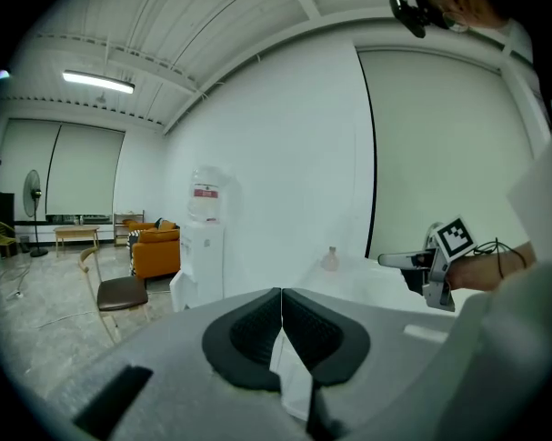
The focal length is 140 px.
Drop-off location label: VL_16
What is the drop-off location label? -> VL_16
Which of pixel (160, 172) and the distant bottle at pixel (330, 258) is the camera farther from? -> Pixel (160, 172) is deeper.
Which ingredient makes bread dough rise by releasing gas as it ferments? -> Yeast
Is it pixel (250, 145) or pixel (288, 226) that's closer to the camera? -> Pixel (288, 226) is nearer.
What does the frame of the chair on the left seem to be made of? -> Light-coloured wood
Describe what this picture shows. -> A gripper with black fingers is in the foreground of a bright white room with a water dispenser, a chair, an orange sofa and a standing fan, while a person's arm with a device reaches in from the right.
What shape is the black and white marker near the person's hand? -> Square
